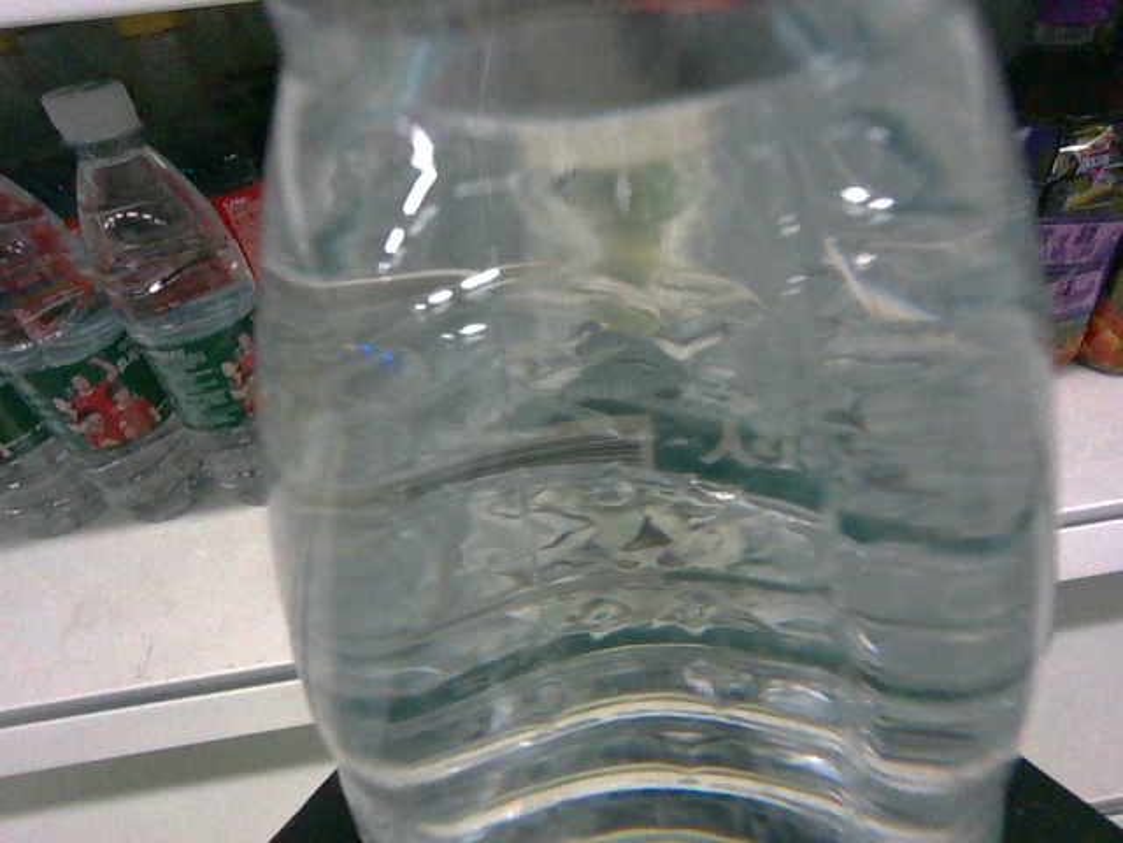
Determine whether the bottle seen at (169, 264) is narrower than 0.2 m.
Yes.
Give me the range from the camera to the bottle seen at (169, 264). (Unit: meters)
0.320 m.
